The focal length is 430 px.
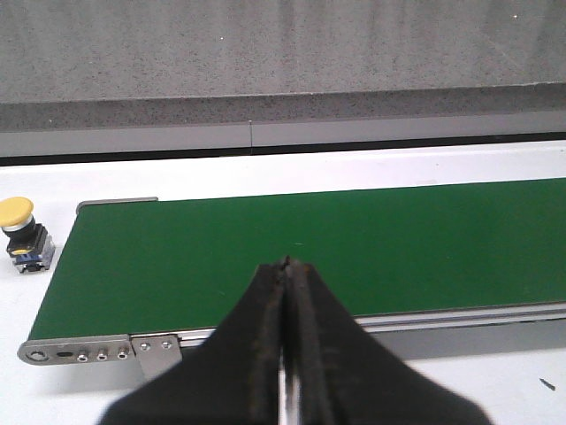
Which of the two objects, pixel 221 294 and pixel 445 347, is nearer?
pixel 221 294

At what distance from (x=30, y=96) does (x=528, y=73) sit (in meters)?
0.65

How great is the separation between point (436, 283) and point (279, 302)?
0.29 m

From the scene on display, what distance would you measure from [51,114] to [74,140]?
0.162ft

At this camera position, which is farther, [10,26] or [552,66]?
[10,26]

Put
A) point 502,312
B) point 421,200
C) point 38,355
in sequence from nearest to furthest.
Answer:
1. point 38,355
2. point 502,312
3. point 421,200

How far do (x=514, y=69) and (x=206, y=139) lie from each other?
43.3cm

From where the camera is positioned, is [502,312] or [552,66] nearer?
[502,312]

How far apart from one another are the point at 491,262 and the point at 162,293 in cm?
27.8

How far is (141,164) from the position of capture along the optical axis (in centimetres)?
59.7

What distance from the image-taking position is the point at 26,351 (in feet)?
1.04

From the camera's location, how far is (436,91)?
562 millimetres

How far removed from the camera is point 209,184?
0.56m

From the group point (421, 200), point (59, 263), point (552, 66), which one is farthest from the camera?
point (552, 66)

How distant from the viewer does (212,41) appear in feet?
2.23

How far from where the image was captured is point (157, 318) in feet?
1.09

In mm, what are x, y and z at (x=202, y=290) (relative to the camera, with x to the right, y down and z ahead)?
(-66, 79, 352)

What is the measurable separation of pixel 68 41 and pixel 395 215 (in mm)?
567

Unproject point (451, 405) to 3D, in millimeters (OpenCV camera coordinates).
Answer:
(23, 29, 60)

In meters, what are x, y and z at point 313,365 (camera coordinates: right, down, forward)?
(0.005, 0.028, 0.072)

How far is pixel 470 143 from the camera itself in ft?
2.08

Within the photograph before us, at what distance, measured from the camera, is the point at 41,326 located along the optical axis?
328 millimetres

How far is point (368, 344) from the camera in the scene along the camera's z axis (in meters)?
0.08
